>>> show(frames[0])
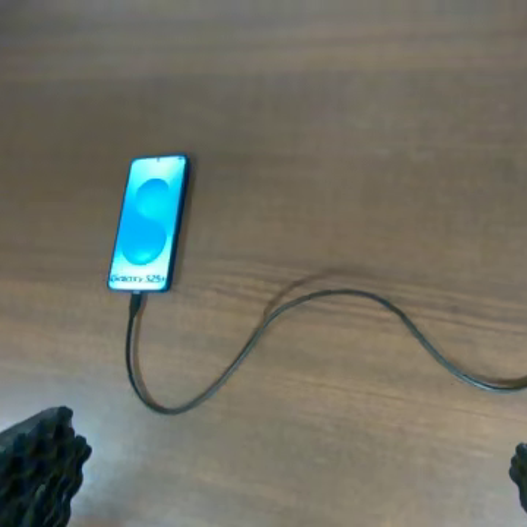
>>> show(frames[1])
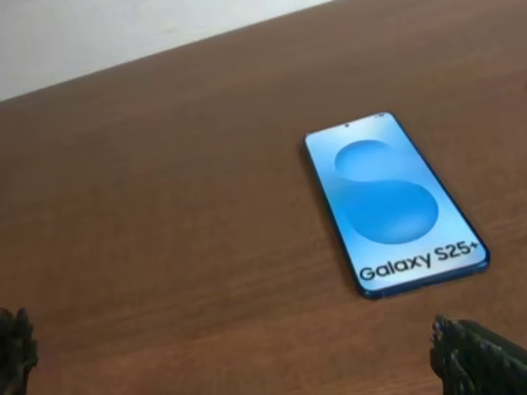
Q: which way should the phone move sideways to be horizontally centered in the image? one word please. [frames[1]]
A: left
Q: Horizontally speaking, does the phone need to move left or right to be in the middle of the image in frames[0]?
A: right
